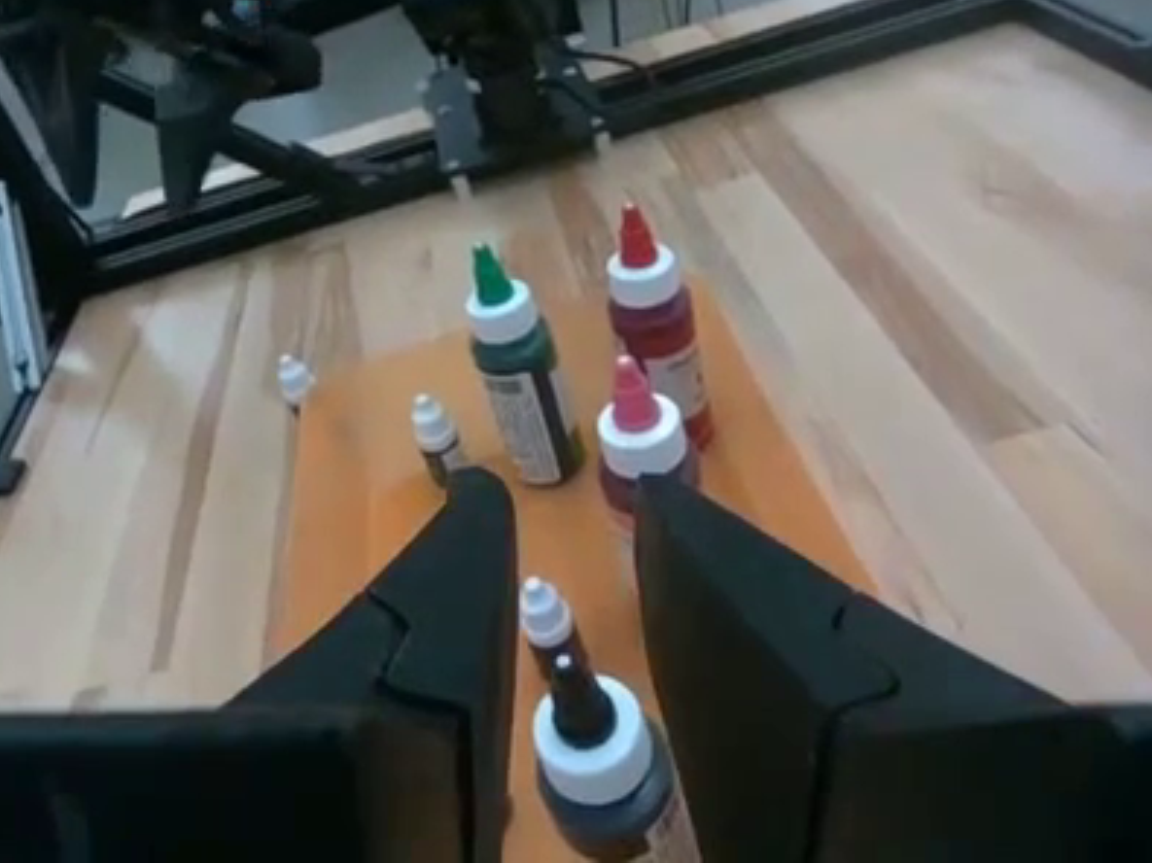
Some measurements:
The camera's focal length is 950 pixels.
Query: For which would a laser rangefinder at the camera measure a longer light flight time: the red-topped bottle at 651,313 or the white cap at 593,774?
Result: The red-topped bottle
Query: If pixels are streamed from the bottom row upward, does the white cap at 593,774 arrive before the small bottle at 517,354?
Result: Yes
Query: Were the two exactly the same model, which would appear tinier in this gripper's view, the small bottle at 517,354 or the white cap at 593,774?
Result: The small bottle
